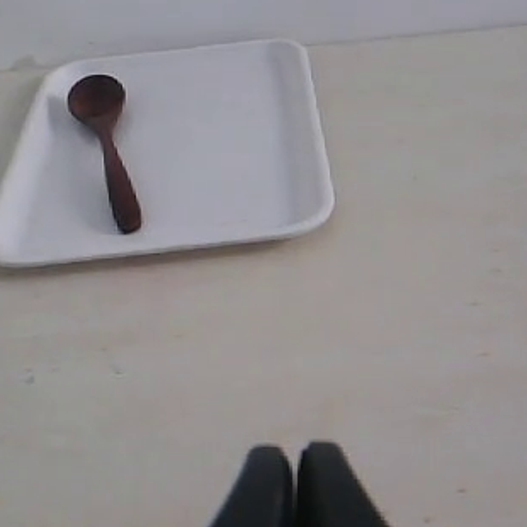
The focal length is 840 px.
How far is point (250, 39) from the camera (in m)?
0.656
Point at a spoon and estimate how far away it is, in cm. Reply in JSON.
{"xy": [96, 99], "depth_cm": 58.0}
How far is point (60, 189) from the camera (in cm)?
51.4
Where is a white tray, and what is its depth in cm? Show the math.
Pixel: (221, 145)
Edge pixels: (9, 169), (320, 134)
Size in the image = √((320 - 9)² + (169 - 134)²) = 313 px
True size ≈ 19.5 cm
Distance = focal length × true size / size in the image = 840 × 19.5 / 313 = 52.3 cm
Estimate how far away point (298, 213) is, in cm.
46.8
